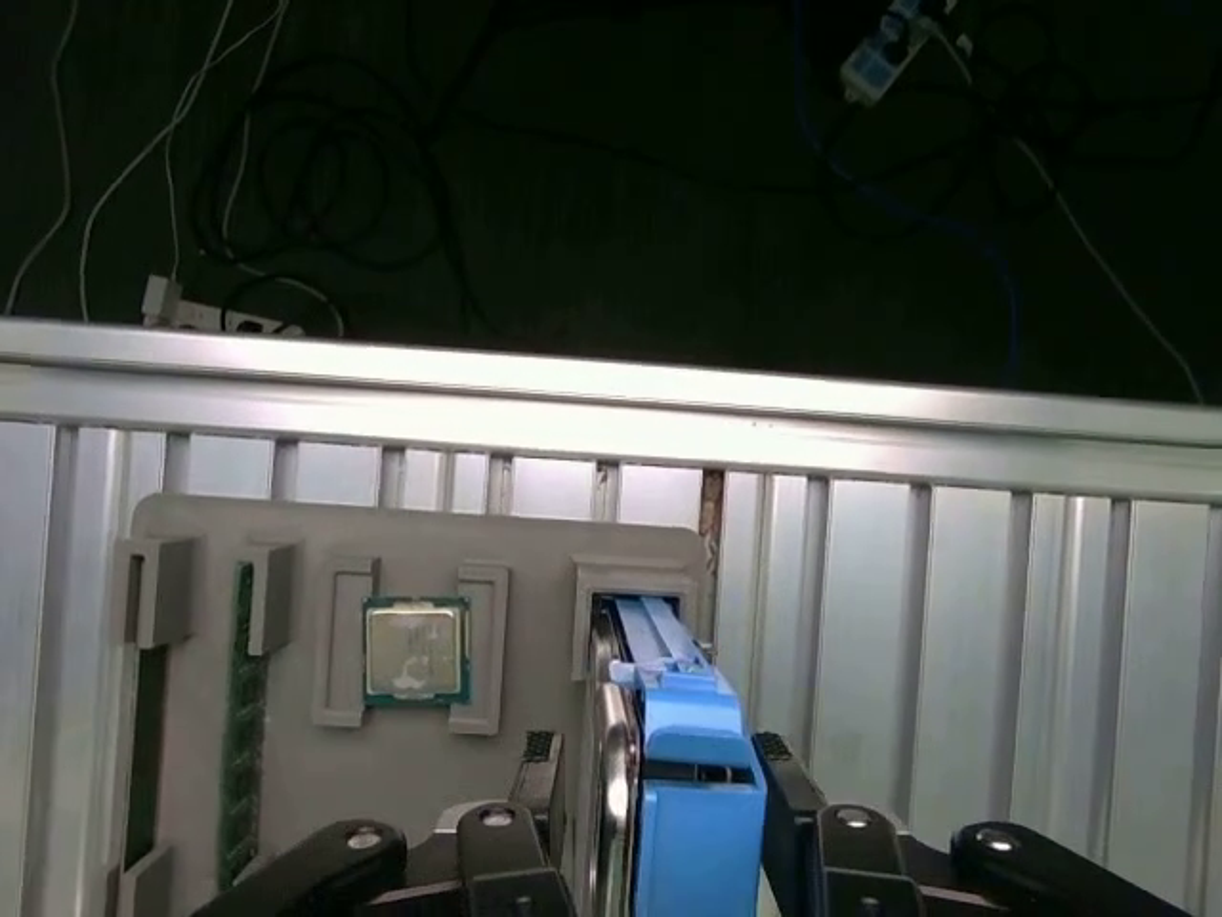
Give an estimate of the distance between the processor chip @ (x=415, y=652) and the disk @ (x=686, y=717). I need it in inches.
6.1

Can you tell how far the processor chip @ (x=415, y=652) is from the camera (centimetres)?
26.0

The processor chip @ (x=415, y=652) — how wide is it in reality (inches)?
1.4

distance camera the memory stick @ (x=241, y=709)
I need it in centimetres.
25.2

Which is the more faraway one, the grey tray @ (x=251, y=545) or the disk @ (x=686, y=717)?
grey tray

